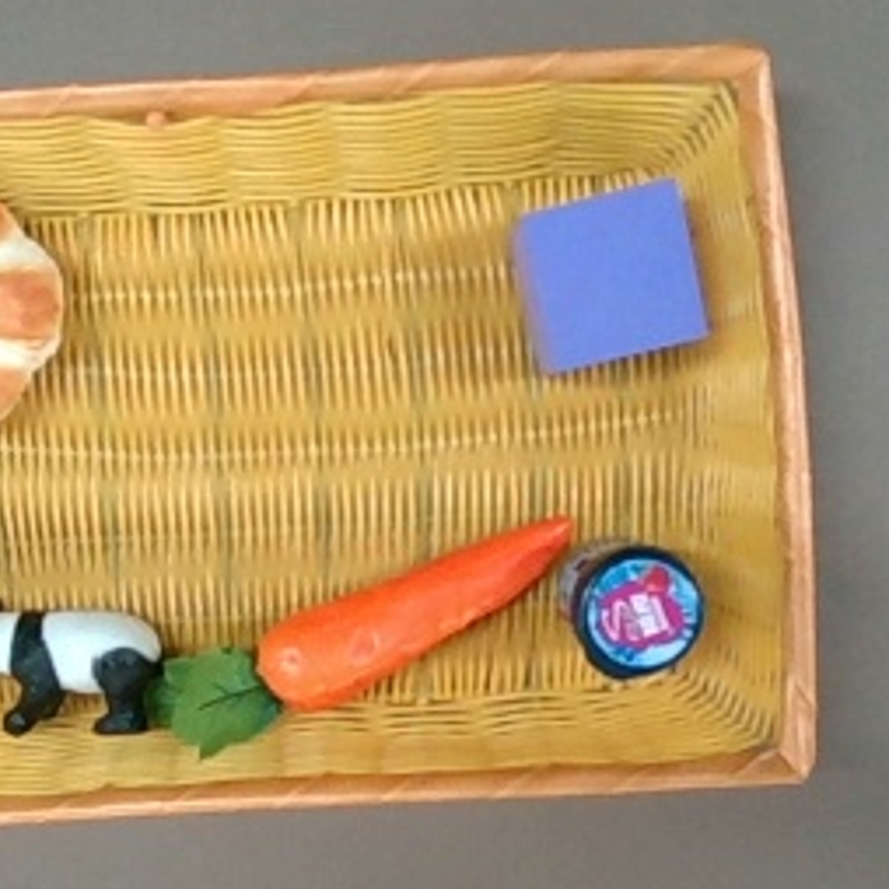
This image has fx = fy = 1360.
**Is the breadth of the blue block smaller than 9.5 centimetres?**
yes

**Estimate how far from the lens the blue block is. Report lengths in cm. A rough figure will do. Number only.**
51

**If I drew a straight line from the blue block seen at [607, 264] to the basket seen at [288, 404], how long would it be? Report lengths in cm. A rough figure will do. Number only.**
15

